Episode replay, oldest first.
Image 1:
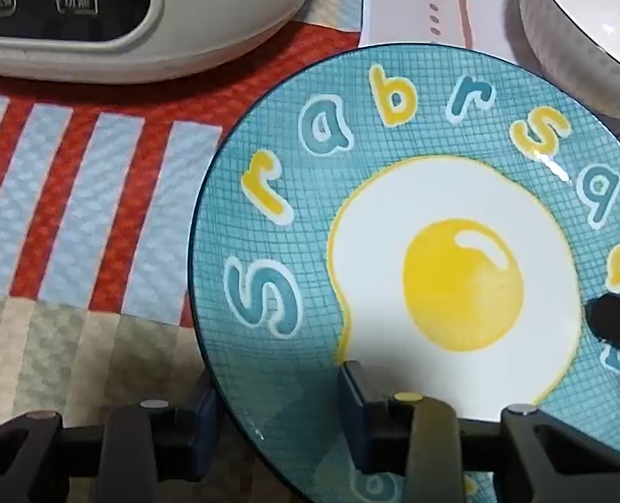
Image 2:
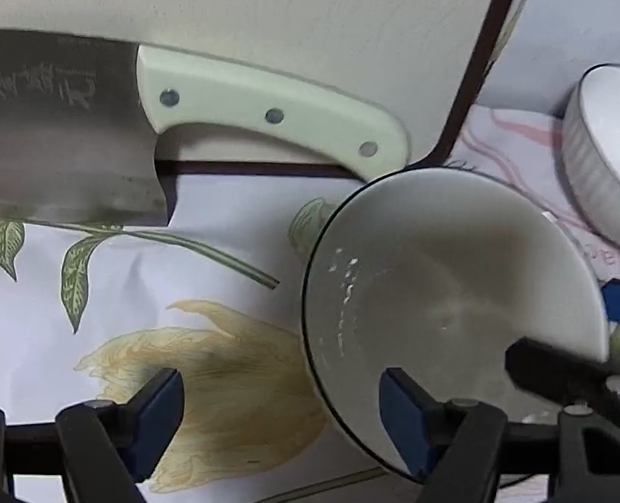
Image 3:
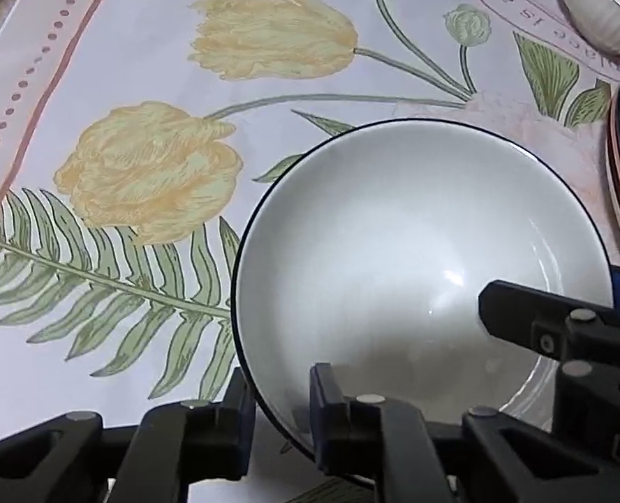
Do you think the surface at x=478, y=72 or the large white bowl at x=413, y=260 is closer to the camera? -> large white bowl at x=413, y=260
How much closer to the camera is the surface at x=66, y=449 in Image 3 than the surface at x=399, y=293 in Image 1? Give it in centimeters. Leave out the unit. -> 10.7
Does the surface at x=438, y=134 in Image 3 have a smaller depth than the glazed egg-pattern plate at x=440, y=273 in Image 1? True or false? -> True
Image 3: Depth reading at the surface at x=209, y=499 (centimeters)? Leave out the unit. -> 19.9
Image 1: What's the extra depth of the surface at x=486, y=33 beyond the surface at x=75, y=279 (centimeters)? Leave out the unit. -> 8.2
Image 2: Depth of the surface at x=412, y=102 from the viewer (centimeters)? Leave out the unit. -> 21.7
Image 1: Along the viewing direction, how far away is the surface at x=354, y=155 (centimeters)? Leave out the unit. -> 19.8
